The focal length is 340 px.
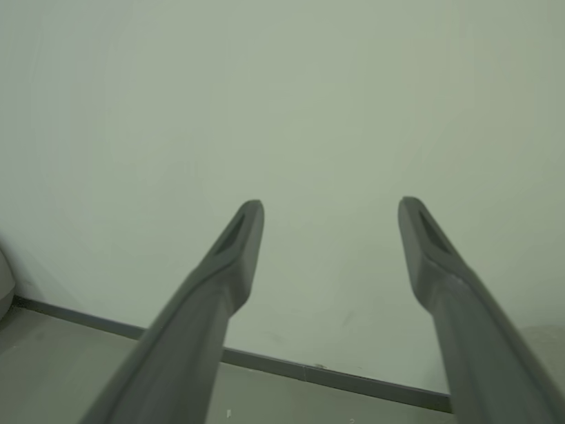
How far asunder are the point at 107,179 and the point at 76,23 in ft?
0.954

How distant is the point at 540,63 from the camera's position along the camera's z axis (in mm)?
336

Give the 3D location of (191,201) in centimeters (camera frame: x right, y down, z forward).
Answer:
(-16.9, -2.1, 65.6)

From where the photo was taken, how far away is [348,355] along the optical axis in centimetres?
66.3

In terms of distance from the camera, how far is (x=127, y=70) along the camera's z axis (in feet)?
1.906

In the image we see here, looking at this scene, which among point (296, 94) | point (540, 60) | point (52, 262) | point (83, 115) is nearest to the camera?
point (540, 60)

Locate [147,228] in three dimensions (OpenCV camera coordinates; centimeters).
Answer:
(-27.8, 3.3, 73.8)

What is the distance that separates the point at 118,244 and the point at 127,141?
267 mm

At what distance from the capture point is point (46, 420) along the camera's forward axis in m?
0.748

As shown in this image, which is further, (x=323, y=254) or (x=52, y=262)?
(x=52, y=262)

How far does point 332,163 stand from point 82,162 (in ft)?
1.773

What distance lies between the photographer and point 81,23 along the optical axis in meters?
0.575

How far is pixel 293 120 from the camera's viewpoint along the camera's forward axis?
0.499m

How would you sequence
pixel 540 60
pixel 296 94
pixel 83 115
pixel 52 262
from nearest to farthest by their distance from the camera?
pixel 540 60
pixel 296 94
pixel 83 115
pixel 52 262

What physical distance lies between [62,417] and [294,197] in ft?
2.249

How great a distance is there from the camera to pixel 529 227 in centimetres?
41.5

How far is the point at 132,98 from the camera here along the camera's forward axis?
60.6 cm

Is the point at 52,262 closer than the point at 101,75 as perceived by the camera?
No

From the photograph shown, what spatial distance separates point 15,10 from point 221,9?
436 millimetres

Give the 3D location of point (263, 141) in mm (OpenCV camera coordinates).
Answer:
(-28, -112, 535)

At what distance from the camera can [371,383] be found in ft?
2.204

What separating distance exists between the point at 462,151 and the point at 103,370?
905mm

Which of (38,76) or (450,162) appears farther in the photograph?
(38,76)
